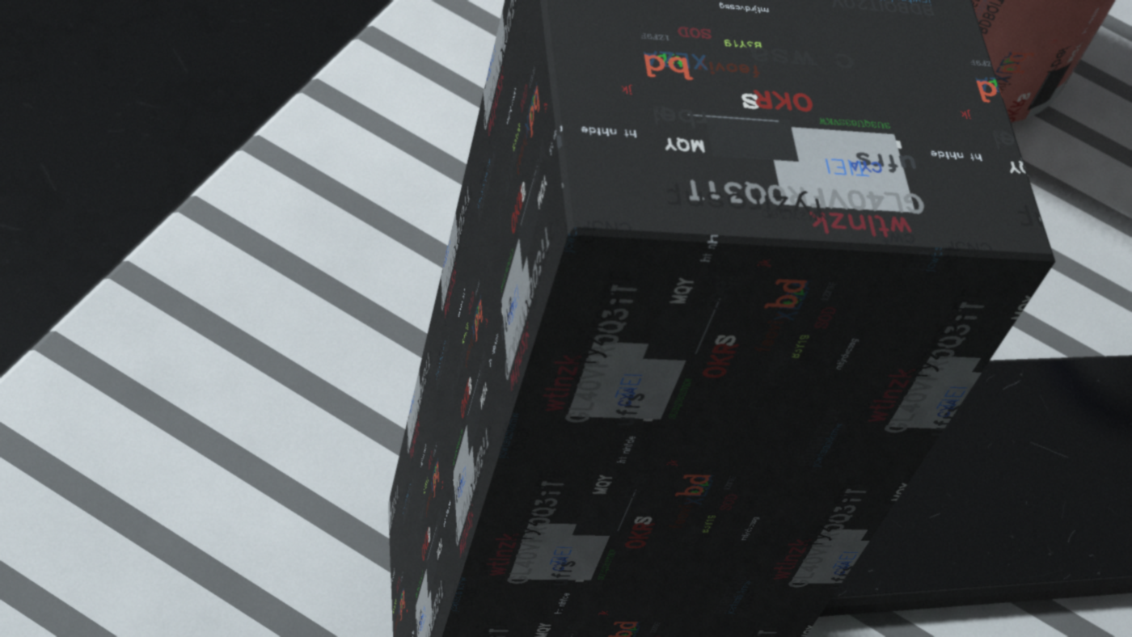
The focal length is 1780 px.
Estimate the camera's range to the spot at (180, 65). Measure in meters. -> Somewhere near 1.80 m.
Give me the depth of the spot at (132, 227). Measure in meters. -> About 1.66 m.
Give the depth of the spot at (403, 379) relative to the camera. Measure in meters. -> It's about 0.47 m away.
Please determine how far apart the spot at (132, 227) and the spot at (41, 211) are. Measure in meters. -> Estimated: 0.08 m.
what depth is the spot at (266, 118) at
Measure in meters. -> About 1.78 m from the camera.
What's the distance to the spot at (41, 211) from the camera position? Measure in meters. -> I'd estimate 1.65 m.
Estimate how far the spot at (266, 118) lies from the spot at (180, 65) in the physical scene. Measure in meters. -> 0.11 m
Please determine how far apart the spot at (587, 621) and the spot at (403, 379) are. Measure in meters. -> Roughly 0.14 m.
